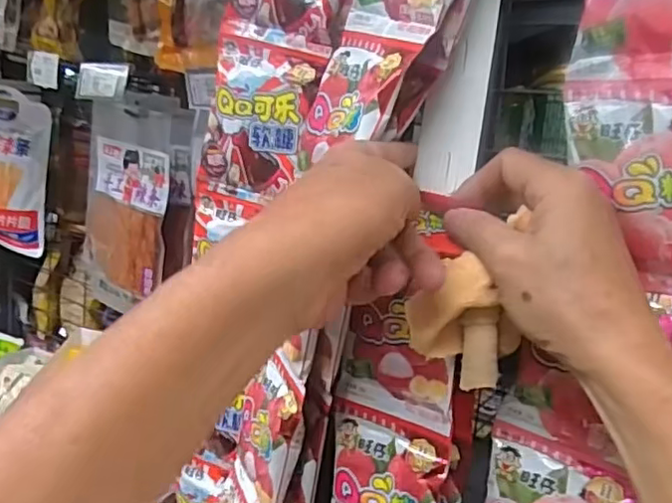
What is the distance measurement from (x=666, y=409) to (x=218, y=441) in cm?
36.1

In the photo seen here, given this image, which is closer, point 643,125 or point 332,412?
point 643,125

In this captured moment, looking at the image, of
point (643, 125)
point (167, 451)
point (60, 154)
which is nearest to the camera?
point (167, 451)

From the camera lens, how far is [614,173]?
0.342 meters

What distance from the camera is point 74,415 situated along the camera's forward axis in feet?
0.664

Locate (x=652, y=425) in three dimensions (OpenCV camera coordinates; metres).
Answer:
(0.135, 0.074, 0.262)

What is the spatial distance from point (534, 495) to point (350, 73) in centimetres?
28.5

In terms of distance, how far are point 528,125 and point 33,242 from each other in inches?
35.43

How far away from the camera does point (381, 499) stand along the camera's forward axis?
15.80 inches

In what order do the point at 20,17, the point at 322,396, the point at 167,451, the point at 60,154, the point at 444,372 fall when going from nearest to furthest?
the point at 167,451 → the point at 444,372 → the point at 322,396 → the point at 20,17 → the point at 60,154

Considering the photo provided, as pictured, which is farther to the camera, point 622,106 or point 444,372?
point 444,372

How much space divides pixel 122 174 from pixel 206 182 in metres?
0.357

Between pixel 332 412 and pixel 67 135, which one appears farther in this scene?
pixel 67 135

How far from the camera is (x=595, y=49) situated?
342 millimetres

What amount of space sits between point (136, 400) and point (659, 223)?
0.909ft

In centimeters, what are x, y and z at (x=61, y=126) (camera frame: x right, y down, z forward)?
(-49.7, -22.6, 114.3)

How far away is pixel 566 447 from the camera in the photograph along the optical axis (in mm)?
374

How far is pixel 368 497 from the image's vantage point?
40.8 centimetres

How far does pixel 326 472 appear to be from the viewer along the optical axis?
17.25 inches

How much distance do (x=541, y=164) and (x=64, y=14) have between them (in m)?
0.785

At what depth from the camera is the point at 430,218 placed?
0.394 meters

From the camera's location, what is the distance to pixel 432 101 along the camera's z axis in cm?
39.6

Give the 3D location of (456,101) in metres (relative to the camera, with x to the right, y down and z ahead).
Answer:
(0.075, -0.093, 0.386)
